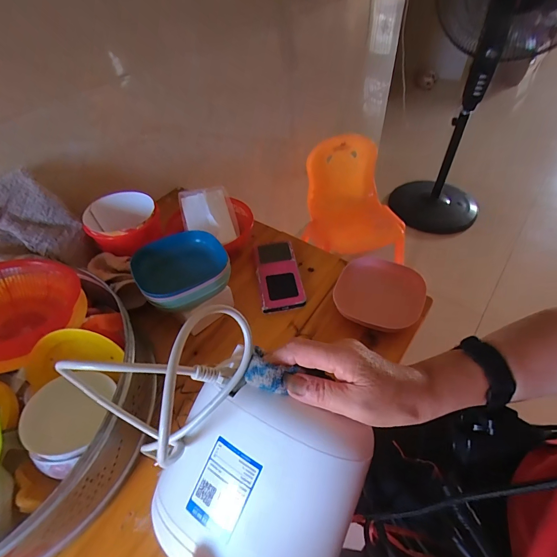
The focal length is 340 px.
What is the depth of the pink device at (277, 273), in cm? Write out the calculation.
Edge pixels: (275, 242), (286, 310)
Actual size ≈ 12.9 cm
Size in pixels = √((286 − 275)² + (310 − 242)²) = 69 px
Distance = focal length × actual size ÷ size in pixels = 340 × 12.9 ÷ 69 = 63.6 cm
